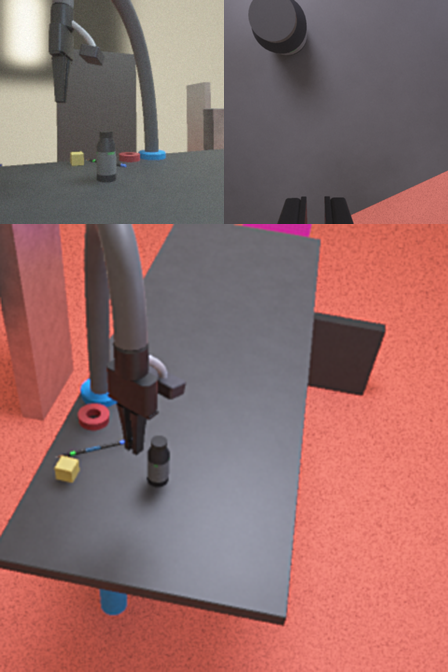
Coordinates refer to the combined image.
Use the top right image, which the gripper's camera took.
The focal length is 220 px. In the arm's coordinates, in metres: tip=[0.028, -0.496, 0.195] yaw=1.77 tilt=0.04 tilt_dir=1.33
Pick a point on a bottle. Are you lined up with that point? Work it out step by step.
Bottle: pixel (278, 25)
Where the gripper would land: (311, 117)
Error right in the image ≈ -0.020 m
Error up in the image ≈ 0.090 m
Image right, in the arm's axes = (cos(yaw), sin(yaw)) = (cos(1.77), sin(1.77)) = (-0.198, 0.980)
Image up, in the arm's axes = (-sin(yaw), cos(yaw)) = (-0.980, -0.198)
Move = error right × image right + error up × image up = -0.020 × (-0.198, 0.980) + 0.090 × (-0.980, -0.198) = (-0.084, -0.037) m
Goal = tip + move = (0.028, -0.496) + (-0.084, -0.037) = (-0.056, -0.533) m
Length of the move = √((-0.084)² + (-0.037)²) = 0.092 m
Lined up (within 0.02 m)? 0.092 ≥ 0.02, so no
